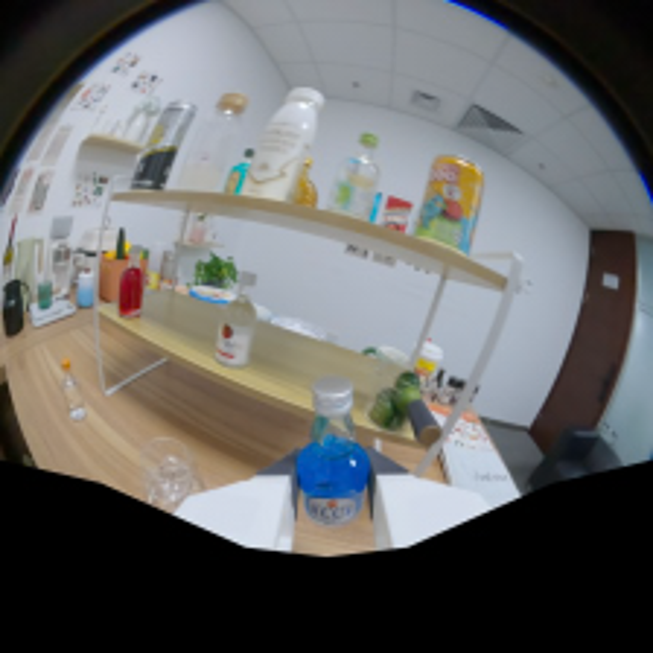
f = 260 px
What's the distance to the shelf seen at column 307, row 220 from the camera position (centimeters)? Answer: ~19.0 cm
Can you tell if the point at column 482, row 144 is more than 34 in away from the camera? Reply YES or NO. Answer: YES
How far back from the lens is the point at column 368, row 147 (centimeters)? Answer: ~19.2 cm
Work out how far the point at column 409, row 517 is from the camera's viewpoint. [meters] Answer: ~0.060 m
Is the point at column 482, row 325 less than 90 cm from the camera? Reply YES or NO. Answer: NO
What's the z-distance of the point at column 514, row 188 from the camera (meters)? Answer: ~1.567 m
